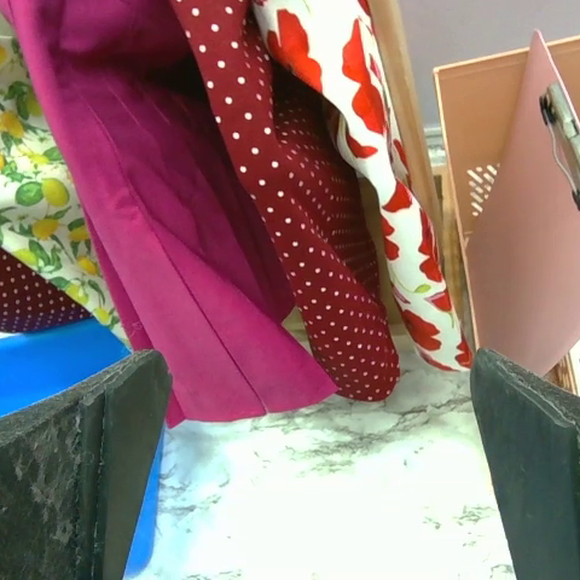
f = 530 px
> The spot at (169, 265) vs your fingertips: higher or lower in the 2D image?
higher
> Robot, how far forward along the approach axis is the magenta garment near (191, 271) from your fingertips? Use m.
0.153
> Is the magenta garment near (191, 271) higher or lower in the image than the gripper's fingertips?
higher
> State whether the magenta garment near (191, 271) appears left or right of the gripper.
left
